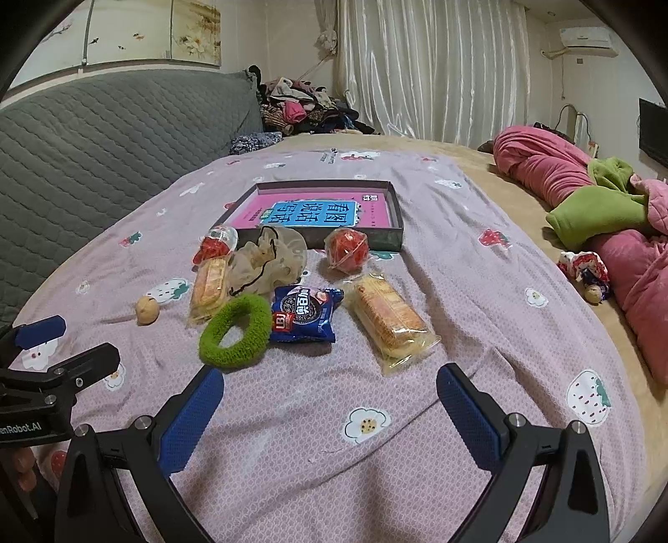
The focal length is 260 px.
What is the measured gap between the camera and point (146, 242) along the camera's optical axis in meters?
0.41

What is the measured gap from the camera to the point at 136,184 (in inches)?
24.89

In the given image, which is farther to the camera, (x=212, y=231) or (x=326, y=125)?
(x=326, y=125)

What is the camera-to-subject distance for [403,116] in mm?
2057

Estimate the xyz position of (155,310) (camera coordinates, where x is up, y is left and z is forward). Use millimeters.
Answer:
(-23, 214, 258)

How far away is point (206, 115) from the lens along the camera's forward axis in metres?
0.94

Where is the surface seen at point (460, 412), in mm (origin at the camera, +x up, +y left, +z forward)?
(-48, -51, 84)

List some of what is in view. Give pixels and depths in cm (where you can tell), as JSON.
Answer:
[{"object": "walnut", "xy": [146, 310], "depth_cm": 24.9}, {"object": "dark shallow box", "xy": [398, 210], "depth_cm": 40.7}, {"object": "white curtain", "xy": [429, 71]}, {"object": "small doll", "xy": [585, 272]}, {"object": "green fuzzy ring", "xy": [236, 330]}, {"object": "beige scrunchie", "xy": [272, 259], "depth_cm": 27.0}]

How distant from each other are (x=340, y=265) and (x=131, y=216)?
62.7cm

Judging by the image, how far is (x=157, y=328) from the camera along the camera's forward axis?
244 mm

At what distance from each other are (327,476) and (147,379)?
0.18 m

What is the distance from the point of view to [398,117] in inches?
81.42

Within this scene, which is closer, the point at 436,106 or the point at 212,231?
the point at 212,231

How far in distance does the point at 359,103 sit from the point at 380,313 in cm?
265.5

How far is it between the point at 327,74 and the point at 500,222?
8.704 ft

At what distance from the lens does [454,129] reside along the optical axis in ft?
6.89

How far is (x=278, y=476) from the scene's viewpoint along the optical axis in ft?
0.44

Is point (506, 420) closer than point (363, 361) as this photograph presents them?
Yes
